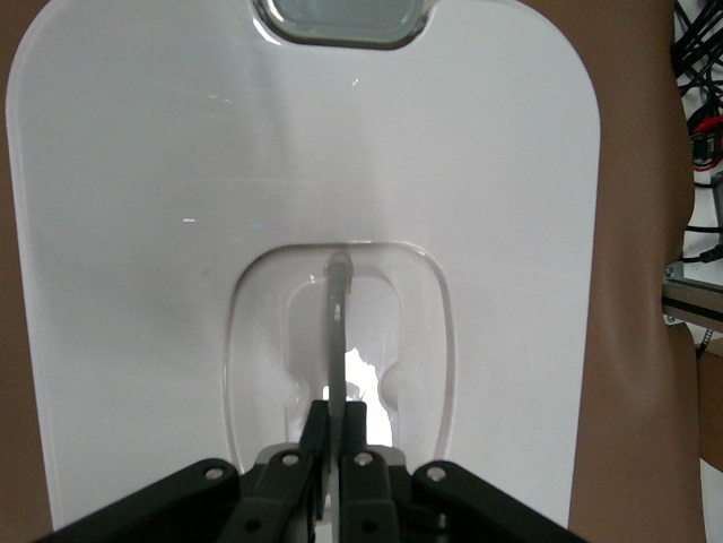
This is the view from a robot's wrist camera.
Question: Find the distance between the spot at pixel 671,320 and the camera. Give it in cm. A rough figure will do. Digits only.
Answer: 54

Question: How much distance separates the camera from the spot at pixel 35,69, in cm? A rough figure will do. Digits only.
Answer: 14

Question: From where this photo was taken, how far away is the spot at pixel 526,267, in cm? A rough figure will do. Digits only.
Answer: 20

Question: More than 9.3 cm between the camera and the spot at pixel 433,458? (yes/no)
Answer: yes

